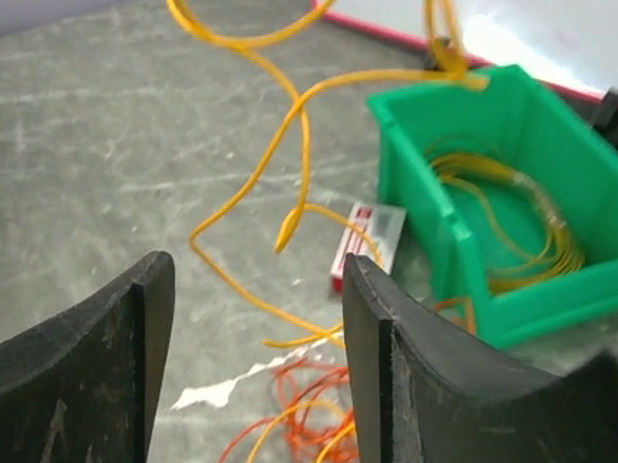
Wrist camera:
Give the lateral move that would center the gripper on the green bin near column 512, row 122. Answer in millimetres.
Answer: Close to 175 millimetres to the right.
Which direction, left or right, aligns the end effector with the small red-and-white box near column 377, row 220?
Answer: Right!
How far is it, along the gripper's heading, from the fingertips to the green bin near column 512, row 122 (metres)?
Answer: About 0.252 metres along the axis.
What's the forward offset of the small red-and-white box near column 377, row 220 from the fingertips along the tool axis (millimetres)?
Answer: Around 185 millimetres to go.
